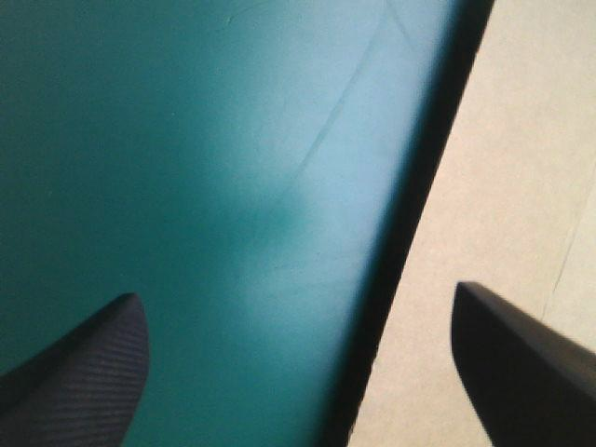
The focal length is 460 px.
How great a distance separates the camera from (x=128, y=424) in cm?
10.7

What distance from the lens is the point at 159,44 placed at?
0.201m

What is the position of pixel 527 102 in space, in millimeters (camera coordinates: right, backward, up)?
(120, -239, 50)

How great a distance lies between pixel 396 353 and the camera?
0.802 ft

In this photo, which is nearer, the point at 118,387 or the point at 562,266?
the point at 118,387

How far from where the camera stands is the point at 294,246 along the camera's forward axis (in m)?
0.222

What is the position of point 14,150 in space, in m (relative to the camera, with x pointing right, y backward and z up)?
(-0.114, -0.189, 0.020)

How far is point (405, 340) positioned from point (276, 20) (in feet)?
0.562

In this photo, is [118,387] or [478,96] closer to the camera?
[118,387]

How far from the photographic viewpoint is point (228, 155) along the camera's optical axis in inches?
8.26

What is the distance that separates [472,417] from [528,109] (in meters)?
0.171

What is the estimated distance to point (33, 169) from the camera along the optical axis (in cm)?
19.2

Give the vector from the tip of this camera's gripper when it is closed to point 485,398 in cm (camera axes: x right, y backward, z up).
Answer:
(4.1, 1.7, -1.2)

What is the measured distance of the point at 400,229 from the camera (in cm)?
23.4

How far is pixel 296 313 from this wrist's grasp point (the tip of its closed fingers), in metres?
0.110

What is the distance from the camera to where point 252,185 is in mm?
214

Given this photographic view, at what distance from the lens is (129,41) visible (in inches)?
7.81

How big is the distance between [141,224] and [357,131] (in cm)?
10.9

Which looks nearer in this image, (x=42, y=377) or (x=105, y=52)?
(x=42, y=377)

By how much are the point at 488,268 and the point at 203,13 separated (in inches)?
7.50

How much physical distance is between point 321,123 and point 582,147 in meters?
0.145

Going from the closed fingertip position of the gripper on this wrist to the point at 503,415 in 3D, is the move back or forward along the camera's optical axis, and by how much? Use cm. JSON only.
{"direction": "back", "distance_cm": 2.5}

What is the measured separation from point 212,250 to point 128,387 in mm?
108

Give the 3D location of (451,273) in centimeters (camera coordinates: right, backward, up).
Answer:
(8.2, -24.2, -3.8)

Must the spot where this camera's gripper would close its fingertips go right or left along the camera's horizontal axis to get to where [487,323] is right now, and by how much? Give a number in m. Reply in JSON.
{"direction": "right", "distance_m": 0.040}
